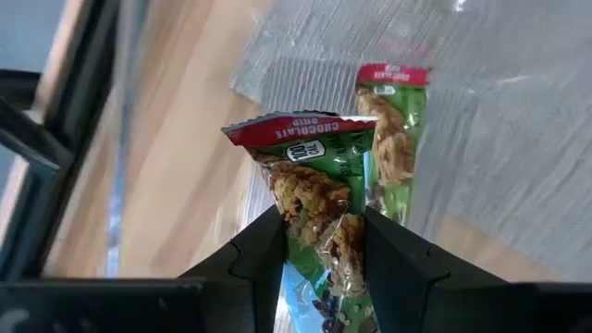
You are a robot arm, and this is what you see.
(1) So how far away from us is the point at (344, 209) in this picture?
Options: 8.8 cm | 18.2 cm
Solution: 8.8 cm
(2) Say how far the point at (251, 228) is from the point at (510, 209).
Options: 4.5 cm | 16.7 cm | 8.7 cm | 2.3 cm
Solution: 16.7 cm
(3) Work out how far the point at (510, 209) is from the camera's viewpoint.
Options: 17.6 cm | 7.1 cm | 4.5 cm | 11.2 cm
Solution: 17.6 cm
(4) Let me know the depth of the point at (251, 228).
Options: 17.9 cm | 8.4 cm
Solution: 8.4 cm
(5) How far away does the point at (441, 122) sit from the point where this was shot?
Options: 27.4 cm | 44.0 cm | 17.0 cm | 70.7 cm
Solution: 17.0 cm
